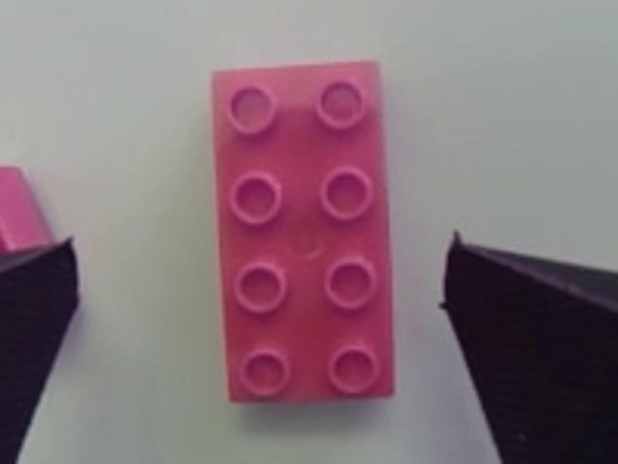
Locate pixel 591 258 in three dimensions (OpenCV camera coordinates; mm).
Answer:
(61, 8, 144)

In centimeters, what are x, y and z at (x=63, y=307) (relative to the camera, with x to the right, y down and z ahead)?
(-4.1, 1.4, 11.4)

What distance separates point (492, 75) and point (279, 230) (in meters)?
0.056

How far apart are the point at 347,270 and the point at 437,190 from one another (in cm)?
3.1

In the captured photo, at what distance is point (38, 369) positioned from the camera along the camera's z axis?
0.347 ft

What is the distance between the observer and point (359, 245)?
0.412 ft

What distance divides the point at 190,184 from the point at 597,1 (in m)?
0.097

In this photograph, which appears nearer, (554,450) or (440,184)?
(554,450)

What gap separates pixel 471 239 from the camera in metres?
0.145

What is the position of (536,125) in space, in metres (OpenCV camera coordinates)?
(0.048, -0.021, 0.142)

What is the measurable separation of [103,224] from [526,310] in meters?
0.092

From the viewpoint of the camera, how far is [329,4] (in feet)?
0.462

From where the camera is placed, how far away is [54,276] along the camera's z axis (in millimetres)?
110

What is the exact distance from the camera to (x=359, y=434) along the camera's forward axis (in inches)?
5.90

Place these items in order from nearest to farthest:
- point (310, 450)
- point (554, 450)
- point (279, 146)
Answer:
1. point (554, 450)
2. point (279, 146)
3. point (310, 450)

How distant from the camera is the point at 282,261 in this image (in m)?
0.126

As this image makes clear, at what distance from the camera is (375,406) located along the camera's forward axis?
5.87 inches

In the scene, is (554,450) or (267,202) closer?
(554,450)

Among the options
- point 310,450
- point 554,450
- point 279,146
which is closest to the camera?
point 554,450

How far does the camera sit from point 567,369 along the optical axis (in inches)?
3.32

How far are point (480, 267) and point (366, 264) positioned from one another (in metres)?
0.024

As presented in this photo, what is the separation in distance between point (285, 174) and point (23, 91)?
66mm

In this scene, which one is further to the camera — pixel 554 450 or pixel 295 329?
pixel 295 329
